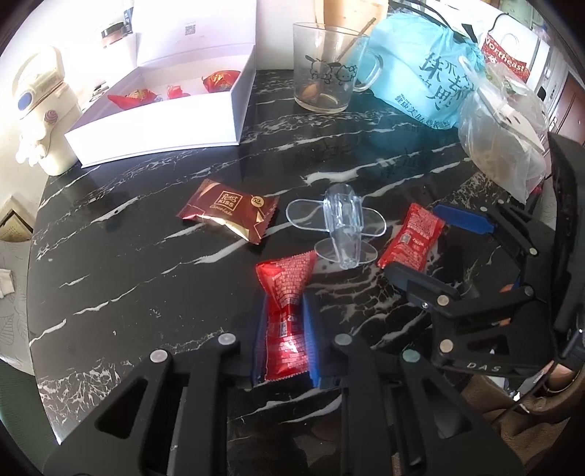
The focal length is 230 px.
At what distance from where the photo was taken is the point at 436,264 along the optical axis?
150 millimetres

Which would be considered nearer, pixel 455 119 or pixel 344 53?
pixel 344 53

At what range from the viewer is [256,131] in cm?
21.9

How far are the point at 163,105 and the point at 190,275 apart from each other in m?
0.151

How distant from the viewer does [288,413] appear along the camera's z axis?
9.9cm

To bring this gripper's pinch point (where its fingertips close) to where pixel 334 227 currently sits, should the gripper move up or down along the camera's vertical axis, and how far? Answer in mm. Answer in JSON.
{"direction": "up", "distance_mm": 40}

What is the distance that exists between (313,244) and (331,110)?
7.17 inches

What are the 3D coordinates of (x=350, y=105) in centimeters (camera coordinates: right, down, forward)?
(9.0, -18.0, 26.5)

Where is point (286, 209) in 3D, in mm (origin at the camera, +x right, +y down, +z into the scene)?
(1, -19, 168)

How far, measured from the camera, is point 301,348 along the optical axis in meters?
0.099

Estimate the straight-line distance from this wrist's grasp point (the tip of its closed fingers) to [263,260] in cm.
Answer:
2.8

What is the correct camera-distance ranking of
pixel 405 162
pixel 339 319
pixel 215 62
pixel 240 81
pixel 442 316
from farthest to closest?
pixel 215 62 > pixel 405 162 > pixel 240 81 > pixel 339 319 > pixel 442 316

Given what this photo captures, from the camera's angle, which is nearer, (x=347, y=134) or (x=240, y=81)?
(x=240, y=81)

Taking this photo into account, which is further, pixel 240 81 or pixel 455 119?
pixel 455 119

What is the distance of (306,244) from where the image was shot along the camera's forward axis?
154 mm

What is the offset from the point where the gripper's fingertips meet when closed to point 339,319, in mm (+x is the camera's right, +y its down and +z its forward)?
(34, 17, -2)

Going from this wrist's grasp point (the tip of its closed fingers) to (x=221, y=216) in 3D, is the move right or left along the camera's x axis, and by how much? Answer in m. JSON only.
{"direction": "left", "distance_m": 0.043}

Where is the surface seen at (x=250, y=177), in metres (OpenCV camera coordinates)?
(-0.029, -0.049, 0.184)

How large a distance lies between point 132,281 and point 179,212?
0.063 meters

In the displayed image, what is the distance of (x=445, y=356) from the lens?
69 millimetres

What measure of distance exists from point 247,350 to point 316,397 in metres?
0.070

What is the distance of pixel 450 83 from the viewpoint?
7.00 inches

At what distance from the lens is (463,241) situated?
16.2cm

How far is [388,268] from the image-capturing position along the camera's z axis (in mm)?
134

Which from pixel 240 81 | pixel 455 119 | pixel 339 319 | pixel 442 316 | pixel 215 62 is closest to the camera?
pixel 442 316

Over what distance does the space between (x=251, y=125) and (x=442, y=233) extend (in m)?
0.223

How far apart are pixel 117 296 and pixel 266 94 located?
0.968ft
